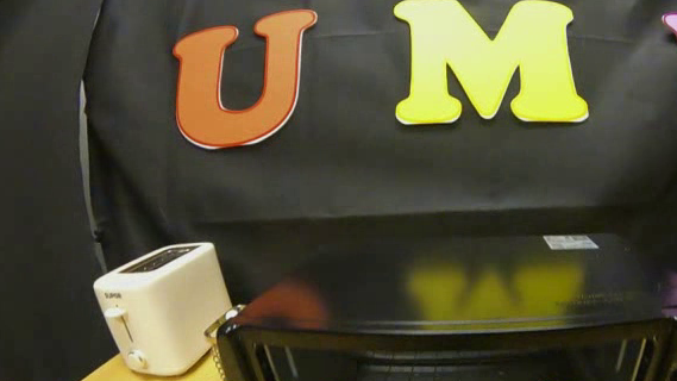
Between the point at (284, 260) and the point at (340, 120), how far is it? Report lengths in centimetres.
27.0
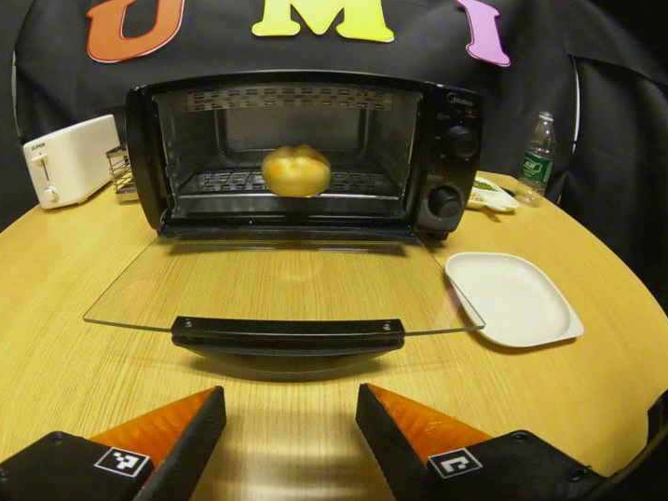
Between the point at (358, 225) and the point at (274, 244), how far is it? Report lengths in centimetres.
8.6
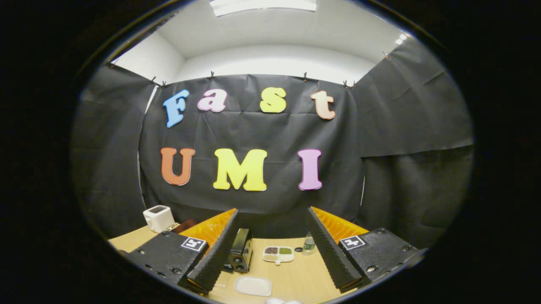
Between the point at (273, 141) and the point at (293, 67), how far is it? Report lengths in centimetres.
89.5
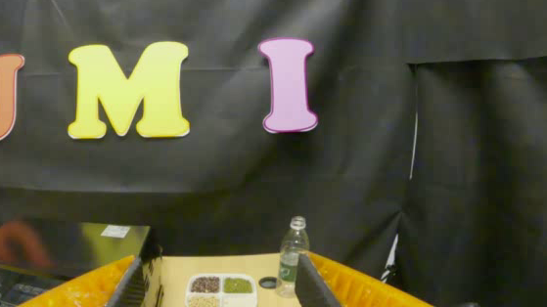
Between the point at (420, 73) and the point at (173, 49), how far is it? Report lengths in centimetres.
75.8
